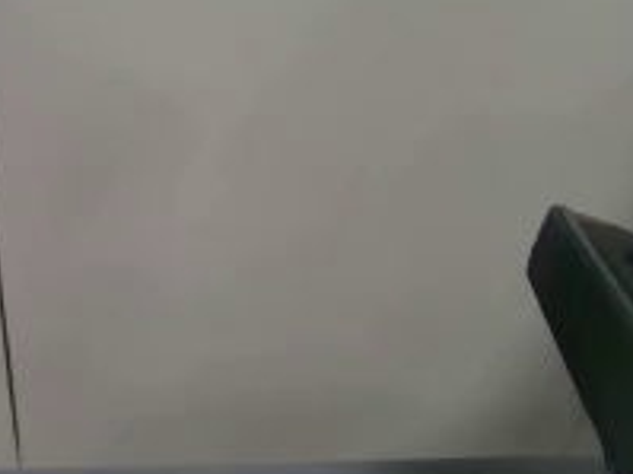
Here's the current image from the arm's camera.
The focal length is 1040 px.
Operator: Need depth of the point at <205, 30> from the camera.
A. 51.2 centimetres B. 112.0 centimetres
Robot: A
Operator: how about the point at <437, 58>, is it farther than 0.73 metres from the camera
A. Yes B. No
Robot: B
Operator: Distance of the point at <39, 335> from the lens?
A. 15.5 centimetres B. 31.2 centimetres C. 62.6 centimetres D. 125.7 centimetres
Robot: C
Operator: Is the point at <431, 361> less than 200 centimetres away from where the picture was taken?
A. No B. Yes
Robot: B
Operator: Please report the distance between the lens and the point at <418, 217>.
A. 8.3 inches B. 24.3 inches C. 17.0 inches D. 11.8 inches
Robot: B
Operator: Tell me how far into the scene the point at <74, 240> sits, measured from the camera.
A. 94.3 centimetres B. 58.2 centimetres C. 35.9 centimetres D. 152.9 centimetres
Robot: B
